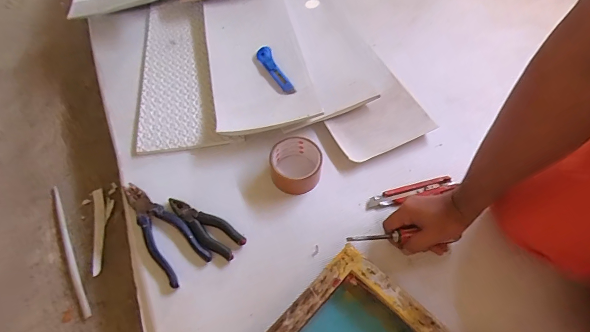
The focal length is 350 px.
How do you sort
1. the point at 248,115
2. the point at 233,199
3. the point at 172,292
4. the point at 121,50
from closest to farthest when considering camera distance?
the point at 172,292 → the point at 233,199 → the point at 248,115 → the point at 121,50

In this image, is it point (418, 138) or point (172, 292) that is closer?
point (172, 292)

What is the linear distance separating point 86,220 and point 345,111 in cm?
51.7

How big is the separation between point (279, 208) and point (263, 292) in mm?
134

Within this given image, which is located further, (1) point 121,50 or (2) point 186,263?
(1) point 121,50

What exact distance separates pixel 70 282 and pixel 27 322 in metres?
0.08

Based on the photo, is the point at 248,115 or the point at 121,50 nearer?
the point at 248,115

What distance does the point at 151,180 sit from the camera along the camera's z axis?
0.60 metres

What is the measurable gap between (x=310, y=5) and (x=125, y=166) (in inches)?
20.24

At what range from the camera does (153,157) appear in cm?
62.5

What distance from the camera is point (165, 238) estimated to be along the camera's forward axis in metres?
0.54

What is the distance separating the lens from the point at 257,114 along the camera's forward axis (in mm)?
642

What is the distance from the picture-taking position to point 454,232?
0.51m

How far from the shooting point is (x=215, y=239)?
1.815 feet

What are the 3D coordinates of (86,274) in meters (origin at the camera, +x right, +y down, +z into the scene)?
(-0.353, 0.183, 0.596)

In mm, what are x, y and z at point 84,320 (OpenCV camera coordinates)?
(-334, 245, 559)

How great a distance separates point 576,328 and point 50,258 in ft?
2.72

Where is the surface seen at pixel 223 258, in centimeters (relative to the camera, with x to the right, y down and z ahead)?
(-10.9, 14.2, 54.1)

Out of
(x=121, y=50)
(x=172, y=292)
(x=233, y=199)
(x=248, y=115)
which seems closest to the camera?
(x=172, y=292)

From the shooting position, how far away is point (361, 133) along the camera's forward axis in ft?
2.13

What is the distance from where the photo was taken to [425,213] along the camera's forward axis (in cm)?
52.5

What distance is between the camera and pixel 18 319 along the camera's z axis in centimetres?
56.2

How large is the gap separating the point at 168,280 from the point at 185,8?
58.9 cm
